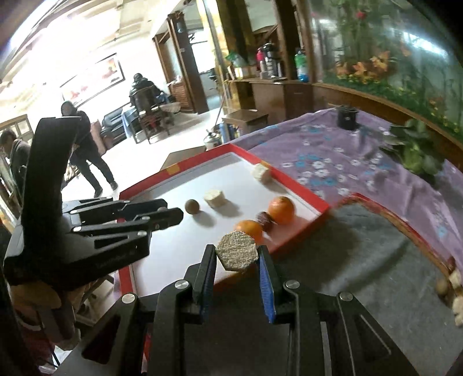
open gripper how much for the hexagonal rice cake at x=237, y=251 in centimeters? Tell me briefly.
Answer: I'd put it at 2.5 cm.
